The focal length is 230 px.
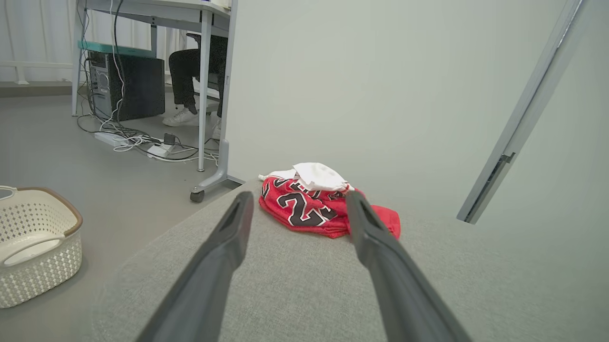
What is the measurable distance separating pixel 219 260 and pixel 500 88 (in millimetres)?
894

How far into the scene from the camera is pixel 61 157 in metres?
1.167

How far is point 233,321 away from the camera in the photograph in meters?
0.211

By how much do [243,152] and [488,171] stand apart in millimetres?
936

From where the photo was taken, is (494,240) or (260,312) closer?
(260,312)

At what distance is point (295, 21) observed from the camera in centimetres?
79.5

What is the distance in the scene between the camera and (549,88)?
2.034 feet

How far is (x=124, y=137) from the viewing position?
4.975ft

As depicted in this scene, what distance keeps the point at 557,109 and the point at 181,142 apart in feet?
6.281

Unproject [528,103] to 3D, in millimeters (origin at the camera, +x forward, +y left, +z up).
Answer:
(655, -656, 231)

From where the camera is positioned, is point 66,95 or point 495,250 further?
point 66,95

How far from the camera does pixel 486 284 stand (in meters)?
0.304

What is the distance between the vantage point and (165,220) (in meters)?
0.912

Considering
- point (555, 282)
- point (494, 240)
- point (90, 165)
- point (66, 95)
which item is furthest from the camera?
point (66, 95)

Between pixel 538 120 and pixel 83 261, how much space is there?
1.418 meters

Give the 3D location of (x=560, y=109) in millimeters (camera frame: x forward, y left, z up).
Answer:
(625, -728, 207)

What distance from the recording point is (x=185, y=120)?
197.7 centimetres
